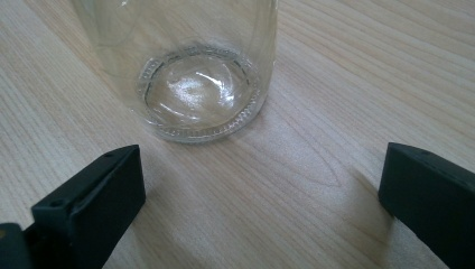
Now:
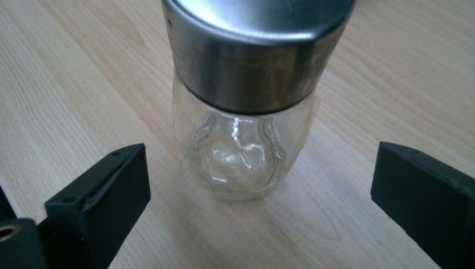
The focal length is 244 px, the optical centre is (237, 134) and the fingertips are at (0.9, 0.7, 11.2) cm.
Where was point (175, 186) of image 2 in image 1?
[119, 133]
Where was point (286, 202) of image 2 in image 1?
[265, 142]
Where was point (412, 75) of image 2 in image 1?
out of view
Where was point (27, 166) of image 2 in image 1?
out of view
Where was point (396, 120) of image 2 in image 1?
[407, 39]
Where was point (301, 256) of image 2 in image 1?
[287, 209]
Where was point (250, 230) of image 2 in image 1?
[216, 180]
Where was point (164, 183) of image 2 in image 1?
[105, 131]
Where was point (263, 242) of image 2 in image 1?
[234, 195]
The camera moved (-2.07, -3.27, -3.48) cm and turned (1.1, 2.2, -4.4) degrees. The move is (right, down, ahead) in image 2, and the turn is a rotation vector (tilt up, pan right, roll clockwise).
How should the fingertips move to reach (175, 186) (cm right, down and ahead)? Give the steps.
In image 1: (119, 133)
Lens distortion: small
Without the rotation = (119, 133) rotated by (-1.1, -2.2, 4.4) degrees = (108, 128)
Shift in x = 108 - 175 = -67 px
Pixels from centre = 108 - 237 = -129 px
Depth = (focal length * move right - pixels from centre * move ahead) / shift = (244 * (-2.07) - (-129) * (-3.48)) / (-67) = (-505.08 - 448.92) / (-67) = -954 / (-67) = 14.2 cm
Right of the camera = (x - centre x) * depth / focal length = (175 - 237) * 14.2 / 244 = -3.6 cm
Down from the camera = (y - centre y) * depth / focal length = (186 - 134) * 14.2 / 244 = 3.0 cm
From the fingertips = (right, down, depth) - fingertips = (-3.6, 3.0, 14.2) - (0.9, 0.7, 11.2) = (-4.5, 2.3, 3.0) cm
Would closing now pinch that exact spot? no
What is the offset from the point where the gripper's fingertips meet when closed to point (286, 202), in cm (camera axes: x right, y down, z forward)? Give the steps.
In image 1: (265, 142)
Lens distortion: small
Without the rotation = (265, 142) rotated by (-1.1, -2.2, 4.4) degrees = (255, 148)
Shift in y = 148 - 202 = -54 px
Pixels from centre = 148 - 134 = 14 px
Depth = (focal length * move down - pixels from centre * move ahead) / shift = (244 * (-3.27) - 14 * (-3.48)) / (-54) = (-797.88 - (-48.72)) / (-54) = -749.16 / (-54) = 13.9 cm
Right of the camera = (x - centre x) * depth / focal length = (286 - 237) * 13.9 / 244 = 2.8 cm
Down from the camera = (y - centre y) * depth / focal length = (202 - 134) * 13.9 / 244 = 3.9 cm
From the fingertips = (right, down, depth) - fingertips = (2.8, 3.9, 13.9) - (0.9, 0.7, 11.2) = (1.9, 3.2, 2.7) cm
Would closing now pinch that exact spot? no
